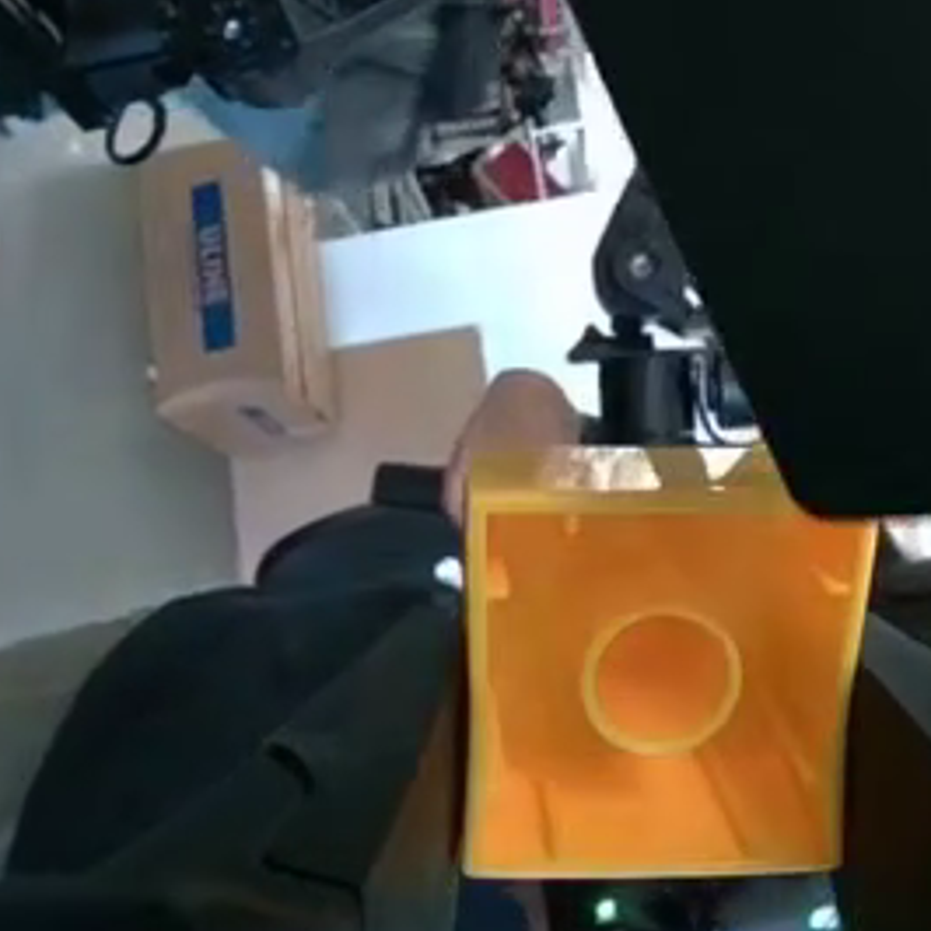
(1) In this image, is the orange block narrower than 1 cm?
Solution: No
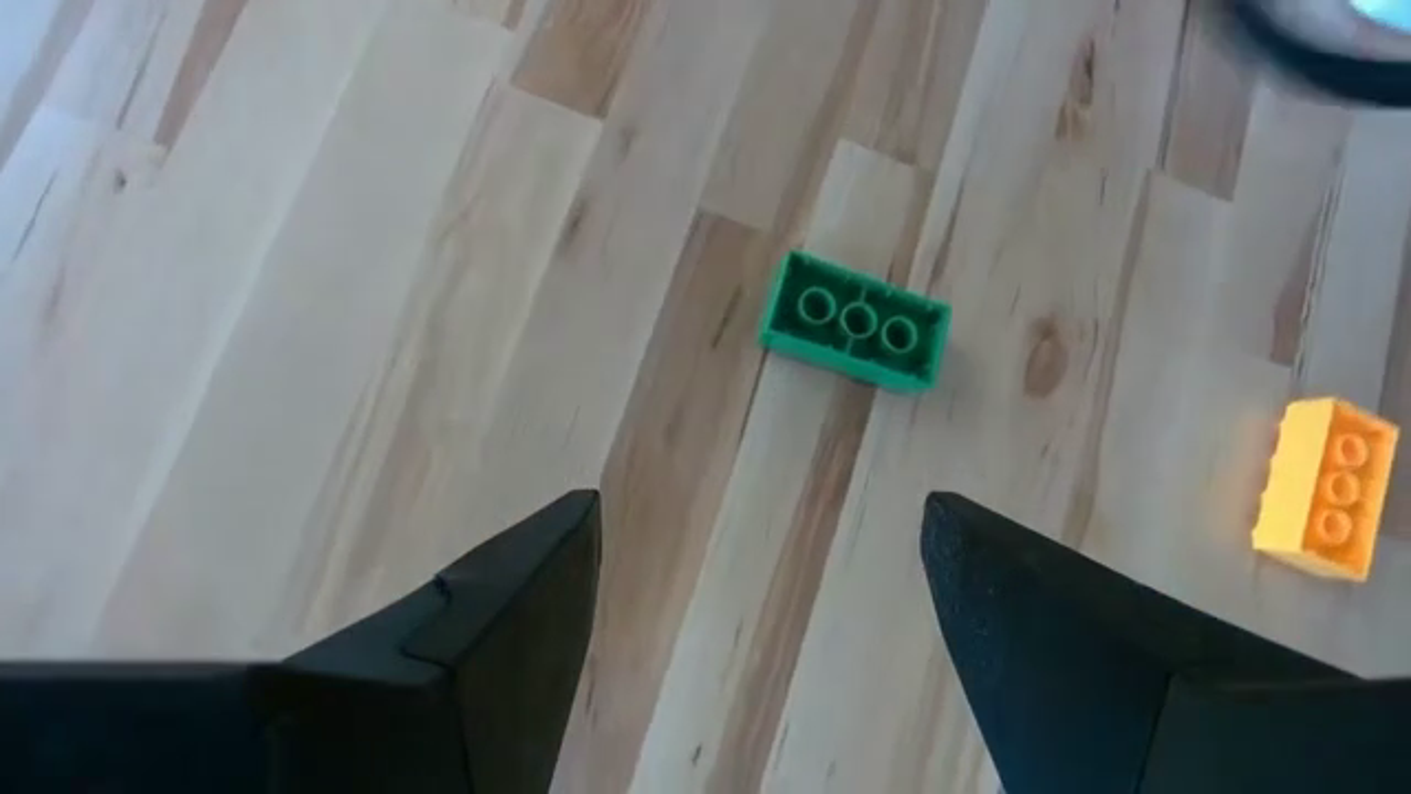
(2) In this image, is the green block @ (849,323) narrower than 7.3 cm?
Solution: Yes
